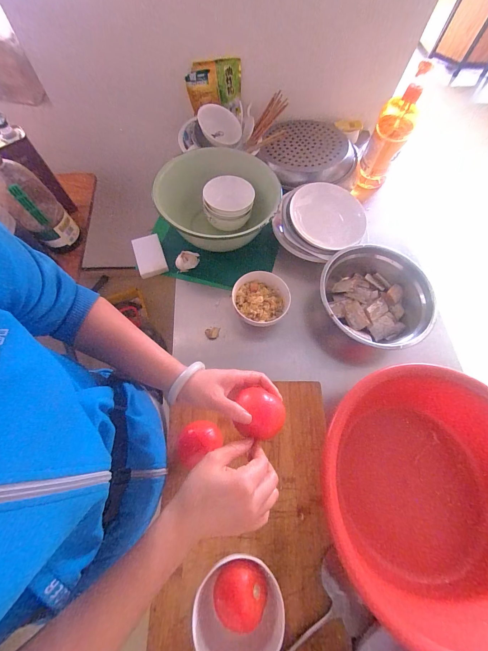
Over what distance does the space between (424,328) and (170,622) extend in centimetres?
61.4

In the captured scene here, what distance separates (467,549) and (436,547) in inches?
1.65

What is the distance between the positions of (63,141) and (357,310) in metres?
0.990

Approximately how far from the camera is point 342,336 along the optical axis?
0.662m

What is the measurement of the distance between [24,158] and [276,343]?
28.25 inches

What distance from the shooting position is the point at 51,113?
765 millimetres

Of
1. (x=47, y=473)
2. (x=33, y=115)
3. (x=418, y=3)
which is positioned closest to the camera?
(x=47, y=473)

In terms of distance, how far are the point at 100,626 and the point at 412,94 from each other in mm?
966

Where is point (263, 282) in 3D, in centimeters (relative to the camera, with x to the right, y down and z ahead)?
(4.2, -9.4, 58.4)

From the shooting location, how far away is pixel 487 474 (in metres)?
0.472

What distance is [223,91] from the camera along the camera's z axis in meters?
0.701

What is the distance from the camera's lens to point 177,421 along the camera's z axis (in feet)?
1.633

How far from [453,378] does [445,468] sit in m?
0.174

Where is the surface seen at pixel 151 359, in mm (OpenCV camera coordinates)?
(-120, 42, 366)

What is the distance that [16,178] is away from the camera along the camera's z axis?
550 mm

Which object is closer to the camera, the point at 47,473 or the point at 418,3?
the point at 47,473

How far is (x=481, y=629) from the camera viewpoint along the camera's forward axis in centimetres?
36.5

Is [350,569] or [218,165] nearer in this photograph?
[350,569]

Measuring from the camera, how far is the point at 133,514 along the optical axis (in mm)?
360

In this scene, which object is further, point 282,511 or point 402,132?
point 402,132

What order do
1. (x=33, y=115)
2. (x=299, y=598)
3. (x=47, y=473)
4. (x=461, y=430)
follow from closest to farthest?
1. (x=47, y=473)
2. (x=299, y=598)
3. (x=461, y=430)
4. (x=33, y=115)

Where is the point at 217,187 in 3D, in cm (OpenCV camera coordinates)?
(-5.9, -31.7, 61.5)

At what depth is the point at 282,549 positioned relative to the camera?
438 mm
